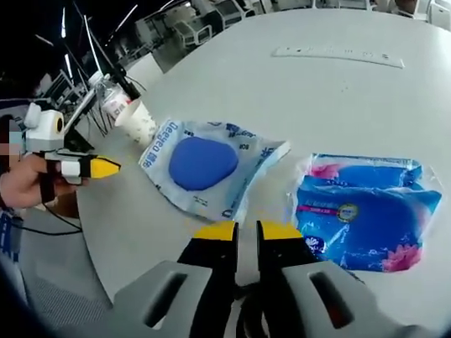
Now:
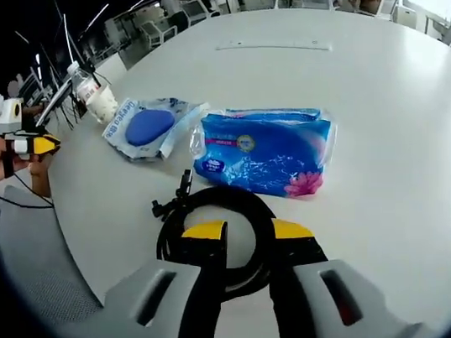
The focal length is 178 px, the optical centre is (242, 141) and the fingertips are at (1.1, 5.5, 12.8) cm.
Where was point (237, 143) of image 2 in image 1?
[337, 212]
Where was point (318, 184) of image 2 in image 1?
[417, 259]
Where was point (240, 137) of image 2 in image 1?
[343, 206]
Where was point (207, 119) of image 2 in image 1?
[306, 185]
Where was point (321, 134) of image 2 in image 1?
[427, 204]
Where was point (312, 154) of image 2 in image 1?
[414, 227]
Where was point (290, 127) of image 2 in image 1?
[400, 196]
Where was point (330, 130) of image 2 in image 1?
[439, 203]
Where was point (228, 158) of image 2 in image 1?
[325, 231]
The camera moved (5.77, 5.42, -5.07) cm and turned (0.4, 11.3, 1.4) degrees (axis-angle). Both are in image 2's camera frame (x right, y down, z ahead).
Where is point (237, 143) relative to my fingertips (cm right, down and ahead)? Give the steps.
Match in image 1: (337, 212)
Lens distortion: too large to triangulate
Estimated depth ≈ 18.2 cm
Right of the camera = (x - centre x) · depth / focal length = (237 - 242) · 18.2 / 178 = -0.5 cm
Down from the camera = (y - centre y) · depth / focal length = (143 - 141) · 18.2 / 178 = 0.2 cm
From the fingertips = (right, down, depth) - fingertips = (-0.5, 0.2, 18.2) - (1.1, 5.5, 12.8) = (-1.6, -5.3, 5.4) cm
Between the fingers? no
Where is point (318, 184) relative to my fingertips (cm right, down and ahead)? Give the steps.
Match in image 1: (417, 259)
Lens distortion: too large to triangulate
Estimated depth ≈ 13.4 cm
Right of the camera ≈ 6.3 cm
Down from the camera ≈ 3.5 cm
From the fingertips = (right, down, depth) - fingertips = (6.3, 3.5, 13.4) - (1.1, 5.5, 12.8) = (5.2, -2.0, 0.6) cm
Between the fingers? no
